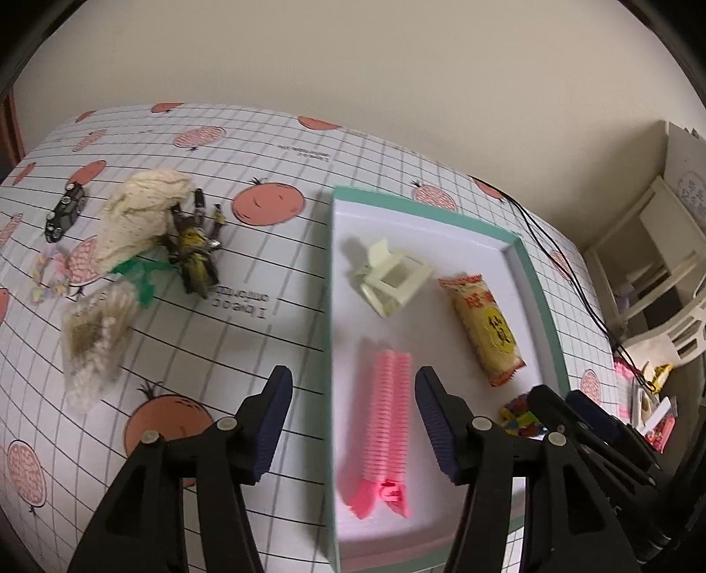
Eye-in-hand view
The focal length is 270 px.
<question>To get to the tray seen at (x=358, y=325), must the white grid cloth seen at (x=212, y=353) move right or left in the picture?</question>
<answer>right</answer>
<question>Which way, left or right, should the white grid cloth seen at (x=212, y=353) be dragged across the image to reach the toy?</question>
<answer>right</answer>
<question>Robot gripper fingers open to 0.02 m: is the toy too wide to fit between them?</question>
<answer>yes</answer>
